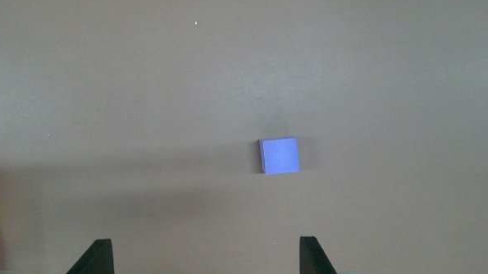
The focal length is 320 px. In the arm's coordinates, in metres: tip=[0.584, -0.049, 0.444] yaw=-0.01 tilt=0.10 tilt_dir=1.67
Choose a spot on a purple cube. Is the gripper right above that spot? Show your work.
Purple cube: pixel (279, 152)
Going straight down, the gripper lands at: (222, 154)
Gap right in the image ~ 0.100 m
Gap up in the image ~ 0.007 m
Image right, in the arm's axes = (cos(yaw), sin(yaw)) = (cos(-0.01), sin(-0.01)) = (1.000, -0.010)
Image up, in the arm's axes = (-sin(yaw), cos(yaw)) = (0.010, 1.000)
Move = gap right * image right + gap up * image up = 0.100 * (1.000, -0.010) + 0.007 * (0.010, 1.000) = (0.100, 0.006) m
Goal = tip + move = (0.584, -0.049) + (0.100, 0.006) = (0.684, -0.043) m
Distance to move = sqrt(0.100**2 + 0.006**2) = 0.100 m
Lined up (within 0.02 m)? 0.100 >= 0.02, so no
